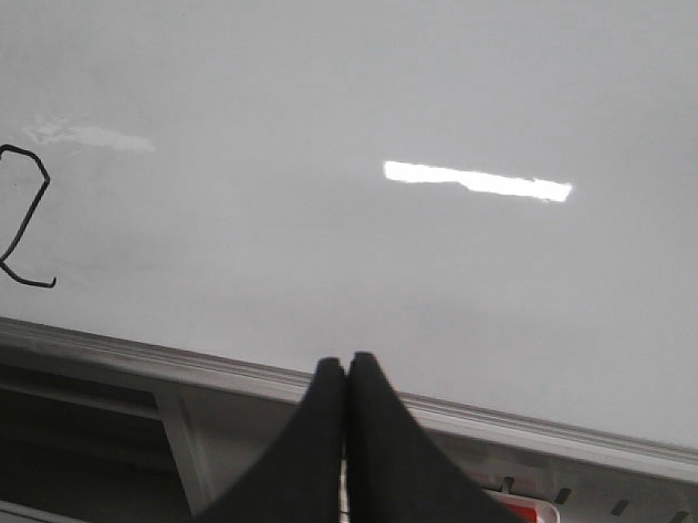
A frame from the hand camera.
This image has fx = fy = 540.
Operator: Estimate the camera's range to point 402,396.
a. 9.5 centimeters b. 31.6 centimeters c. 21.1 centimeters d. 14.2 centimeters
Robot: b
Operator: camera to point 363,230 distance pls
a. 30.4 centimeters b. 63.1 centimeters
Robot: a
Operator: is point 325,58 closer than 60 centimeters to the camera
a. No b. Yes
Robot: b
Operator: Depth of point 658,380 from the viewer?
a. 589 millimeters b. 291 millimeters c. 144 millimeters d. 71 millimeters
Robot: b
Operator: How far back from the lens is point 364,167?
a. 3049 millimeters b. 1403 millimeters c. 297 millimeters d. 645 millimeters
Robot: c
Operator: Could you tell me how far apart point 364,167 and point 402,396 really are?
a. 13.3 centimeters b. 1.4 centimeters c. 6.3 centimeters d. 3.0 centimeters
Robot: a
